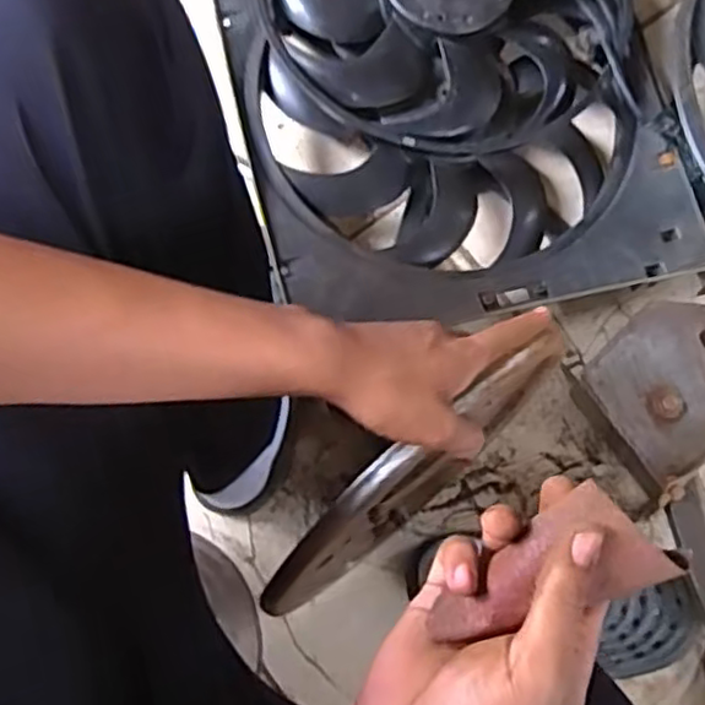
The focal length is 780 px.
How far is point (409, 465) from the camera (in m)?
0.572
